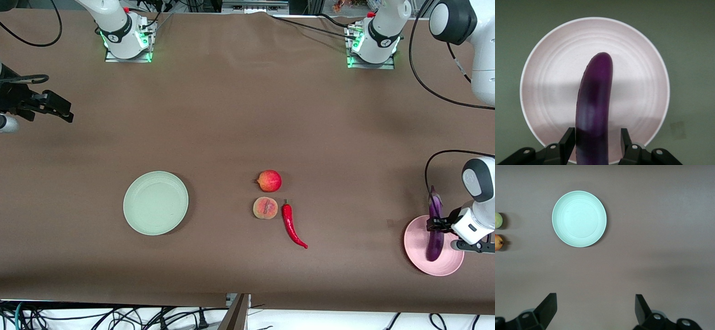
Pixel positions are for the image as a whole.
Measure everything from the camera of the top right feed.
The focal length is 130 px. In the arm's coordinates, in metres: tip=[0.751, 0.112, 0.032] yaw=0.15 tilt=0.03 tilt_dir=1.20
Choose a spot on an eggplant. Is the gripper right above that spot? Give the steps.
Eggplant: pixel (593, 114)
Going straight down, the gripper lands at: (597, 134)
Gap right in the picture ~ -0.003 m
Gap up in the picture ~ 0.031 m
Picture right, in the arm's axes = (cos(yaw), sin(yaw)) = (cos(0.15), sin(0.15)) = (0.989, 0.149)
Picture up, in the arm's axes = (-sin(yaw), cos(yaw)) = (-0.149, 0.989)
Move = gap right * picture right + gap up * picture up = -0.003 * (0.989, 0.149) + 0.031 * (-0.149, 0.989) = (-0.008, 0.030) m
New position = tip + move = (0.751, 0.112) + (-0.008, 0.030) = (0.743, 0.142) m
Length of the move = sqrt((-0.008)**2 + 0.030**2) = 0.031 m
Lined up (within 0.02 m)? 0.031 >= 0.02, so no
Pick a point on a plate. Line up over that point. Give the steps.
Plate: pixel (546, 86)
Going straight down, the gripper lands at: (597, 134)
Gap right in the picture ~ -0.074 m
Gap up in the picture ~ 0.059 m
Picture right, in the arm's axes = (cos(yaw), sin(yaw)) = (cos(0.15), sin(0.15)) = (0.989, 0.149)
Picture up, in the arm's axes = (-sin(yaw), cos(yaw)) = (-0.149, 0.989)
Move = gap right * picture right + gap up * picture up = -0.074 * (0.989, 0.149) + 0.059 * (-0.149, 0.989) = (-0.082, 0.047) m
New position = tip + move = (0.751, 0.112) + (-0.082, 0.047) = (0.669, 0.159) m
Length of the move = sqrt((-0.082)**2 + 0.047**2) = 0.095 m
Lined up before moving (within 0.02 m)? 0.095 >= 0.02, so no
